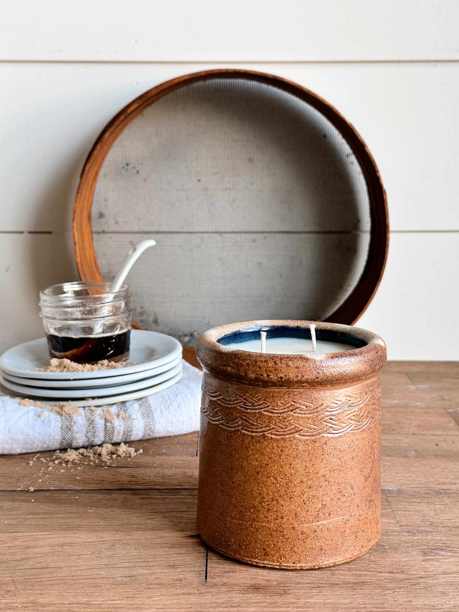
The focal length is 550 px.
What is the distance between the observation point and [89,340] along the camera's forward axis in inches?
24.9

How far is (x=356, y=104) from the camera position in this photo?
82cm

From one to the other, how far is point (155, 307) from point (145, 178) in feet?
0.63

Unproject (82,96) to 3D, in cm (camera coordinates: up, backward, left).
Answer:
(31, -82, 22)

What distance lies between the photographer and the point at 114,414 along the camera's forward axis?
0.56 metres

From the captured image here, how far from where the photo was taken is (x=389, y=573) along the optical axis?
0.35 metres

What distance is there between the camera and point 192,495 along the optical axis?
45 cm

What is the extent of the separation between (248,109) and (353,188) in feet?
0.61

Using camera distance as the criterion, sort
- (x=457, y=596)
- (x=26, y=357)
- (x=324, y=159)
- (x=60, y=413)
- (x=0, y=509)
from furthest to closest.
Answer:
(x=324, y=159) → (x=26, y=357) → (x=60, y=413) → (x=0, y=509) → (x=457, y=596)

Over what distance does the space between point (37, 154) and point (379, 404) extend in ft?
2.20

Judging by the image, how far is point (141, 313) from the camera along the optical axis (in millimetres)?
833

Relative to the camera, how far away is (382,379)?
0.77 metres

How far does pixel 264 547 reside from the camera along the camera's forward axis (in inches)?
13.6

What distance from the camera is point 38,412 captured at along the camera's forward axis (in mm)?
551

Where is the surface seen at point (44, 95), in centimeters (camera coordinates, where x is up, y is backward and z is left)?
(31, -82, 27)

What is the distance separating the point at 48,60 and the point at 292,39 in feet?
1.18

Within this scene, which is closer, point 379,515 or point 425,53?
point 379,515

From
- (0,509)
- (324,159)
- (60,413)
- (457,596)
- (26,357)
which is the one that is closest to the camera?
(457,596)

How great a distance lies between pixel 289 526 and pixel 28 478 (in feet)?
0.85

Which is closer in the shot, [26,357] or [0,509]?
[0,509]

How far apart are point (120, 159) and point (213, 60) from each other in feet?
0.66

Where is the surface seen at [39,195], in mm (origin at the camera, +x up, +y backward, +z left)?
(168, -834, 289)

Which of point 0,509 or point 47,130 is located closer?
point 0,509
